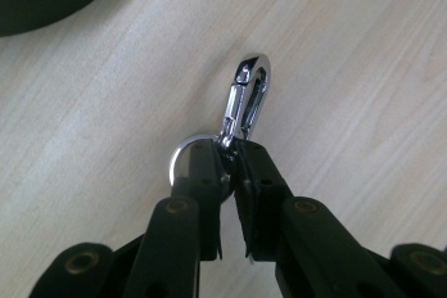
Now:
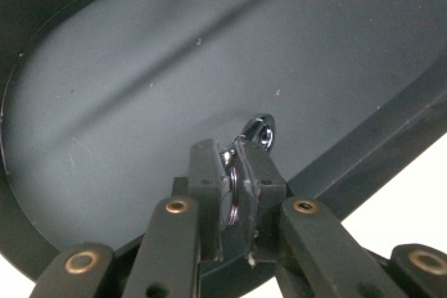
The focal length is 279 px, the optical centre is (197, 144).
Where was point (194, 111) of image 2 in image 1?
out of view
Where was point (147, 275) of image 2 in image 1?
on the gripper
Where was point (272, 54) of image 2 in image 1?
out of view
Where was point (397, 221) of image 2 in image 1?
out of view
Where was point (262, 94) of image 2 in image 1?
out of view
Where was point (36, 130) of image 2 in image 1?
out of view
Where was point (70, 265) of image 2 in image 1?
on the gripper
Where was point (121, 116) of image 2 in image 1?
out of view
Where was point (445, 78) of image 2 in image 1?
out of view
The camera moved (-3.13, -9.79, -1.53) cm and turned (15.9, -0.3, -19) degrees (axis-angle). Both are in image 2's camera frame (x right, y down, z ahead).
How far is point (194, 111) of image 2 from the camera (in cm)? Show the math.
Match in image 1: out of view, so can't triangulate
Depth by eye ≈ 14.0 cm
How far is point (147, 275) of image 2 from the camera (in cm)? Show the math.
Match in image 1: it moves with the camera, so can't triangulate
Depth by eye ≈ 5.2 cm
